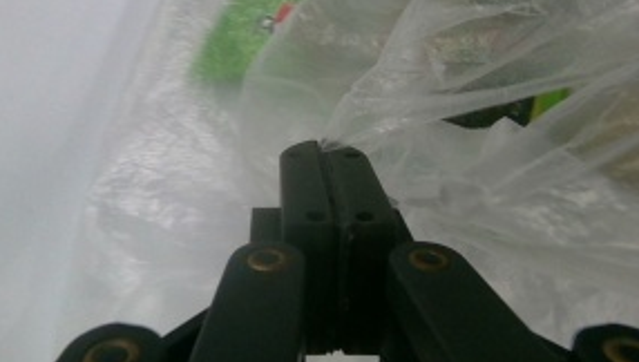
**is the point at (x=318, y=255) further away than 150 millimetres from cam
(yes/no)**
No

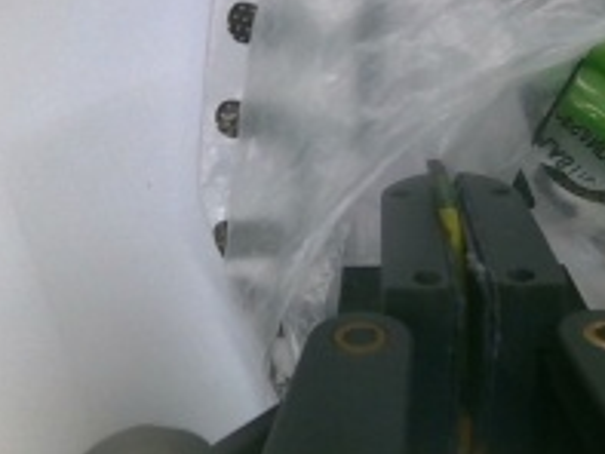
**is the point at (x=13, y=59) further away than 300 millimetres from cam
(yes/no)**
No

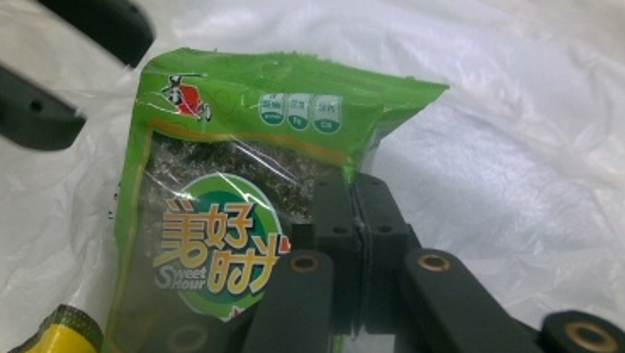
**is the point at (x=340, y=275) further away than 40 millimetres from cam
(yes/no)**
Yes

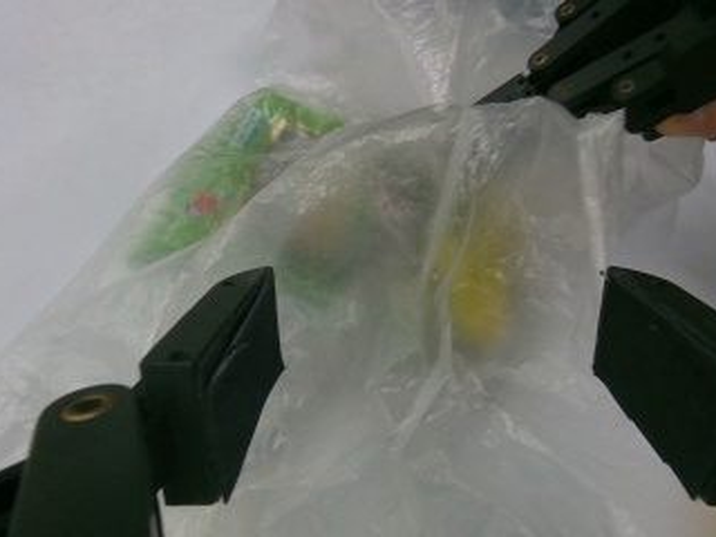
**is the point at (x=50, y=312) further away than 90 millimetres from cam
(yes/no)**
Yes

